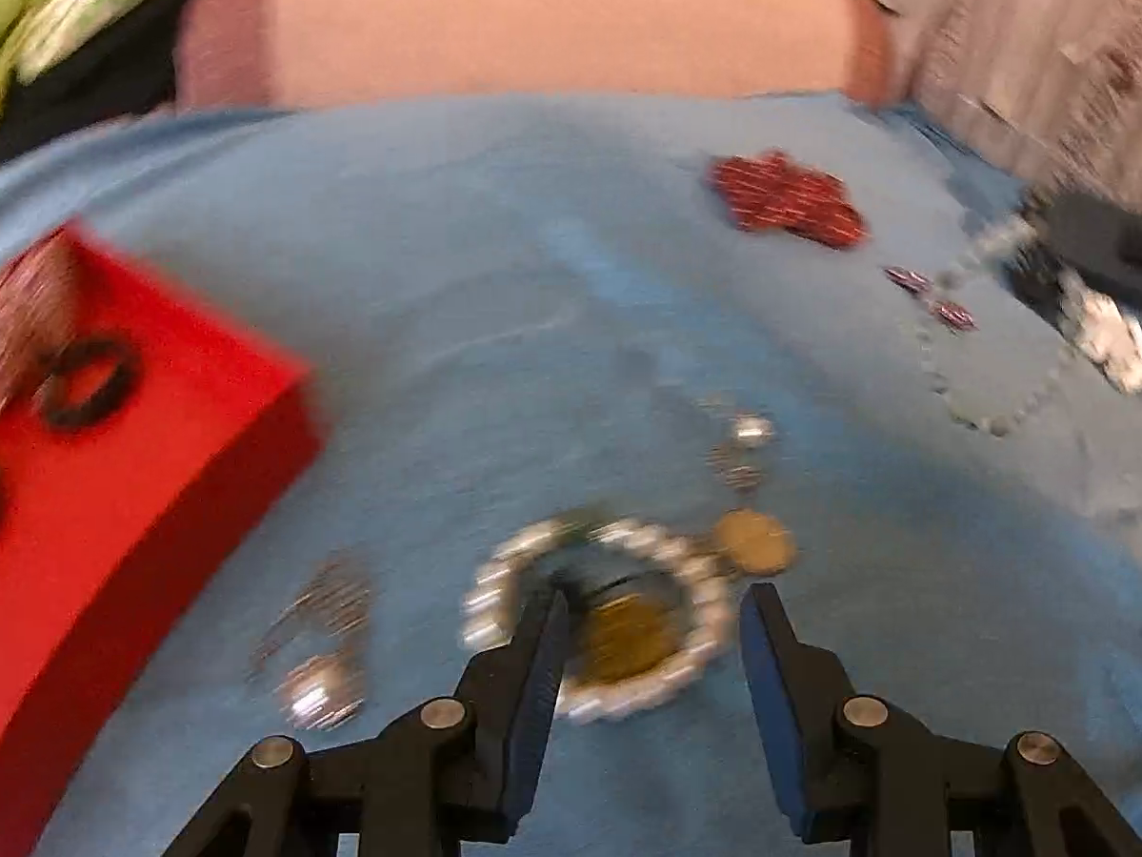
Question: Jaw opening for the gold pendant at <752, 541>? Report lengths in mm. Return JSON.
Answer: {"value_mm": 27}

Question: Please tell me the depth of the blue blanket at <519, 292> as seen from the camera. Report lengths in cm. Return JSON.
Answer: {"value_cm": 24.9}

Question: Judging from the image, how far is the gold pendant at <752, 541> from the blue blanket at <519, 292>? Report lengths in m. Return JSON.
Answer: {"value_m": 0.148}

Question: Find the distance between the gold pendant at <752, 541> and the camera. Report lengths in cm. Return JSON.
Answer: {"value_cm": 18.9}

